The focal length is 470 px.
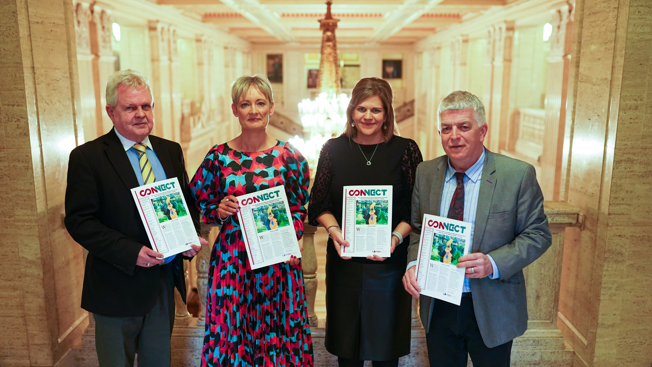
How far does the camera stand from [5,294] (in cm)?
319

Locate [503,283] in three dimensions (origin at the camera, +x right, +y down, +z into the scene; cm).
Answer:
(82, 46, 218)

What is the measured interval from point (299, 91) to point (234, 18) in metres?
11.8

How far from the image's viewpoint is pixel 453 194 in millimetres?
2215

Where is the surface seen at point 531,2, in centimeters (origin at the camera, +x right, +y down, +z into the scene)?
(426, -374, 979)

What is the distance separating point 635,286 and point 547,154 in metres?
6.58

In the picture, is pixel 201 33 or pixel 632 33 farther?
pixel 201 33

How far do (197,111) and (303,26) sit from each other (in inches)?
213

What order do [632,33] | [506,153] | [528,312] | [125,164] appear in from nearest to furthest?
[125,164] < [632,33] < [528,312] < [506,153]

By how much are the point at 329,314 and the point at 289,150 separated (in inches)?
36.3

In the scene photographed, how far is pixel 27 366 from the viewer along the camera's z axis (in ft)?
10.8

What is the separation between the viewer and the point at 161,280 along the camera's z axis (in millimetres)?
2414

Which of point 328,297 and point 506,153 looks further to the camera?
point 506,153

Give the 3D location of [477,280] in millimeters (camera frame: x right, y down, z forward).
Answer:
(694, 445, 2164)

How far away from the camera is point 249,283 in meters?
2.47

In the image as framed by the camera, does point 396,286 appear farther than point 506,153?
No

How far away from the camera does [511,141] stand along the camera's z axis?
12.4m

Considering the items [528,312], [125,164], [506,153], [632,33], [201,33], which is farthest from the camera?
[201,33]

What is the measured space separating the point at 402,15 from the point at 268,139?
1223cm

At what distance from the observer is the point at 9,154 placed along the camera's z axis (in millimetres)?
3020

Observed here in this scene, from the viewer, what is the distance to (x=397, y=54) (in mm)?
25906

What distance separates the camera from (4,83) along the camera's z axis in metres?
2.96

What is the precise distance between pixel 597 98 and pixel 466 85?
13349 mm
